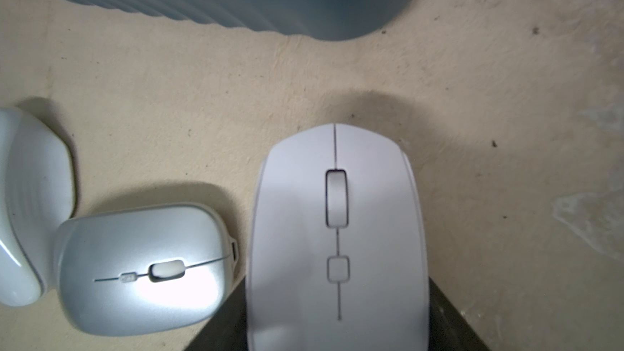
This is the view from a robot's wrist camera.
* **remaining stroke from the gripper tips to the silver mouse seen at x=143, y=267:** 1.7 cm.
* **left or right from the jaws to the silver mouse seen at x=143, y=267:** Left.
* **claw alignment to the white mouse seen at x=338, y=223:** Left by 0.1 cm, up by 4.0 cm.
